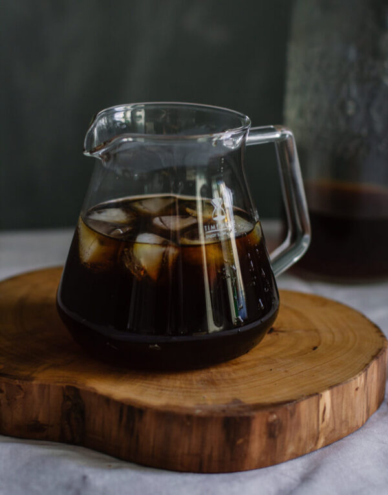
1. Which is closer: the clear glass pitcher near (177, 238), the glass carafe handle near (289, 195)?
the clear glass pitcher
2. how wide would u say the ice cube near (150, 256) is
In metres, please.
0.026 m
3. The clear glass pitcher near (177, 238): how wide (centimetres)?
10.5 cm
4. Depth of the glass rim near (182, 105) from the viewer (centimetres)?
50.6 cm
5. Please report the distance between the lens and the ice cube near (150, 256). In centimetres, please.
44.9 cm
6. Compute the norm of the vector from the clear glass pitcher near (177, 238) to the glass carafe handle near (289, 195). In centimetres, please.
11.1 cm
